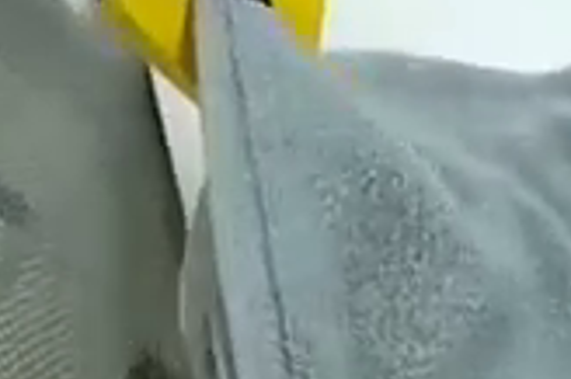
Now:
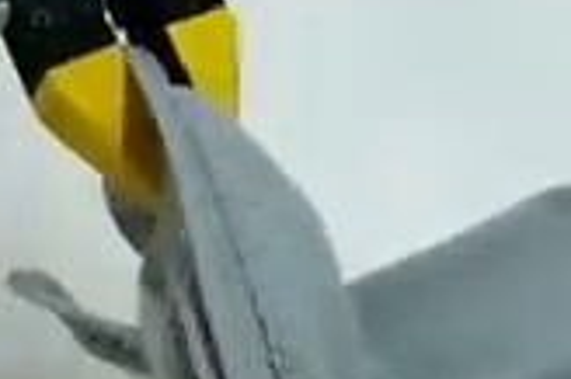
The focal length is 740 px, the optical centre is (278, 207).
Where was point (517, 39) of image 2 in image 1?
out of view
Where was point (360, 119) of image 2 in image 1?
out of view
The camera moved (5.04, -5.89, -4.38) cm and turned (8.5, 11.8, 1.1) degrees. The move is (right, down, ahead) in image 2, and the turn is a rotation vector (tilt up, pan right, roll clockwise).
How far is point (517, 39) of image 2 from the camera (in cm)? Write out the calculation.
In image 1: out of view, so can't triangulate
Depth ≈ 48.9 cm
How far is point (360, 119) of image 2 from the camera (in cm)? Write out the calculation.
In image 1: out of view, so can't triangulate
Depth ≈ 44.5 cm
